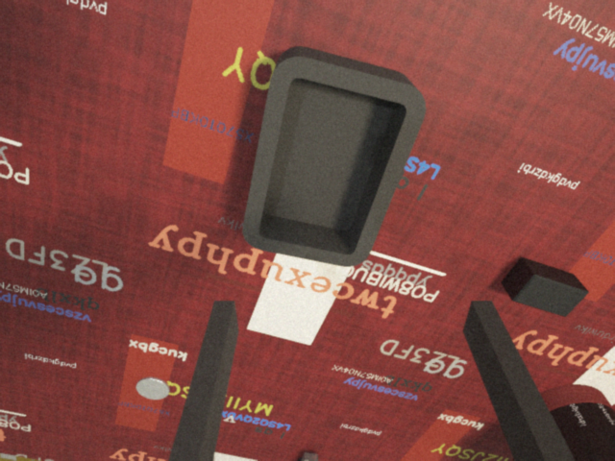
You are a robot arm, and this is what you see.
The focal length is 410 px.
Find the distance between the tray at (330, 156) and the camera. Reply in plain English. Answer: Around 20.2 cm.
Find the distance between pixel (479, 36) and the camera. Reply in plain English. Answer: Around 17.6 cm.
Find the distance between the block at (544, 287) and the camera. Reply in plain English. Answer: Around 22.7 cm.
